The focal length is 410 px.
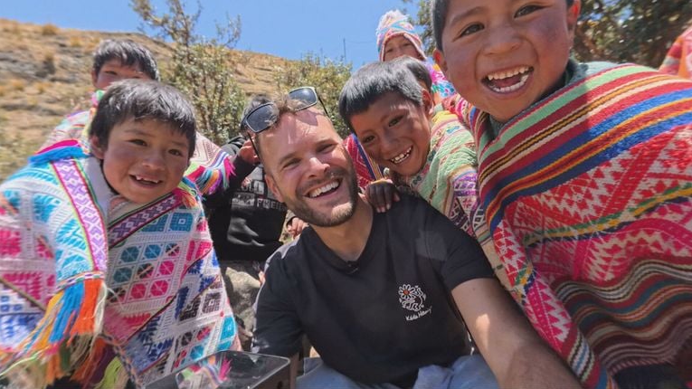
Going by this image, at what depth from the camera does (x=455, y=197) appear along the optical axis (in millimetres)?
1743

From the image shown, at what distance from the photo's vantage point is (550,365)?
4.25 ft

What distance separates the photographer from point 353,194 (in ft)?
6.55

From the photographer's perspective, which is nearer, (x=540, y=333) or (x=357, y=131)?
(x=540, y=333)

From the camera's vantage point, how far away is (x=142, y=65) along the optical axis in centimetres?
298

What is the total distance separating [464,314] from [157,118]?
172cm

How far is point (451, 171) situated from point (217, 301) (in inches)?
59.9

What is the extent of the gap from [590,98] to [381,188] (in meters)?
1.04

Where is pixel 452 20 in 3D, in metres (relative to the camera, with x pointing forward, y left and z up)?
(1.37, -0.36, 0.58)

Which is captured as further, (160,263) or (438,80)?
(438,80)

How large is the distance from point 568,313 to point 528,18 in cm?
98

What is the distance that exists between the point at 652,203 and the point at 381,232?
1079 mm

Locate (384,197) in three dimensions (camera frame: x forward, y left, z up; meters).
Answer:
(2.04, -0.19, -0.02)

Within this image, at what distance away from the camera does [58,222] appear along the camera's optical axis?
6.04 ft

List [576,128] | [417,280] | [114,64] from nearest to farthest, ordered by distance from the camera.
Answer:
[576,128]
[417,280]
[114,64]

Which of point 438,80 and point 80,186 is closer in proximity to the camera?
point 80,186

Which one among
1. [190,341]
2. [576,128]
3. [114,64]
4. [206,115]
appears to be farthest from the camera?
[206,115]

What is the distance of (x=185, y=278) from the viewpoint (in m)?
2.24

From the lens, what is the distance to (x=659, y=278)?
1256 millimetres

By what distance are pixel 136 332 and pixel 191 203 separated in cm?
72

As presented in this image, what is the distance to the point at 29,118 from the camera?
12990 mm

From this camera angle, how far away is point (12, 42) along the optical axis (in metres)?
18.6

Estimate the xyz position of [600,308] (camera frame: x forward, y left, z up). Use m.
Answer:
(1.45, -0.90, -0.40)
